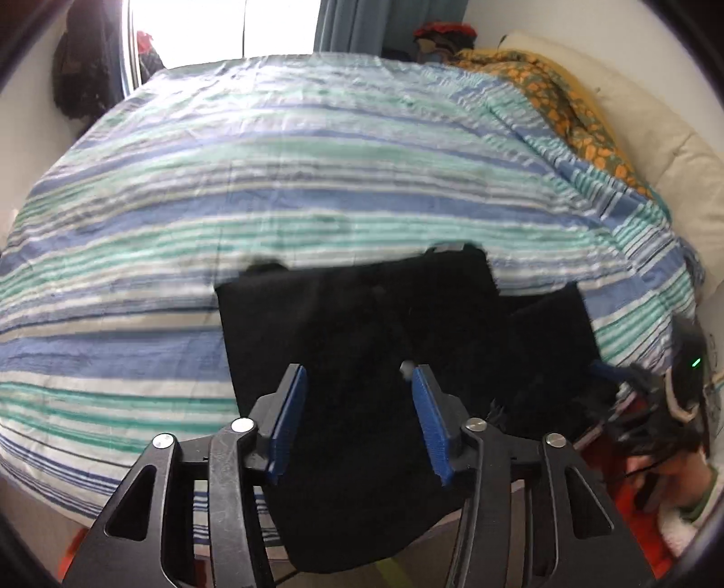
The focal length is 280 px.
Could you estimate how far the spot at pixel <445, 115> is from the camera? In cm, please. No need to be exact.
69 cm
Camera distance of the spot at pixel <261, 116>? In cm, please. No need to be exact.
50 cm
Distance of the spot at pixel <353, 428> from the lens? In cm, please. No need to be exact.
19 cm
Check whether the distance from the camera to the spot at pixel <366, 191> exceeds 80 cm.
no
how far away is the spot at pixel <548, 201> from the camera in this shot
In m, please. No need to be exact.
0.49 m
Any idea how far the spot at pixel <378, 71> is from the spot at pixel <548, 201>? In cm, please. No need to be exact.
99 cm
